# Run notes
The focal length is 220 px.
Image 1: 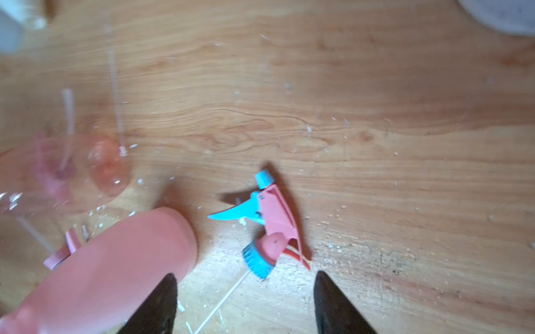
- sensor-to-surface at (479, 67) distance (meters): 0.170
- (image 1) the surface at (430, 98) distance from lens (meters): 0.179
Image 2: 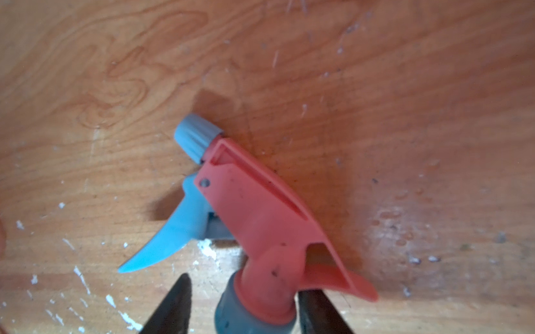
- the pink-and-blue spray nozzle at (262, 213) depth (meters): 0.079
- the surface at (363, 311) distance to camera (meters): 0.102
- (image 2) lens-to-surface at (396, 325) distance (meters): 0.101
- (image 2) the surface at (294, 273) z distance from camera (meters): 0.079
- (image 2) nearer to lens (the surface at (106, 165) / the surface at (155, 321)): surface at (155, 321)
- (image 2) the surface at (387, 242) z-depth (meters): 0.091
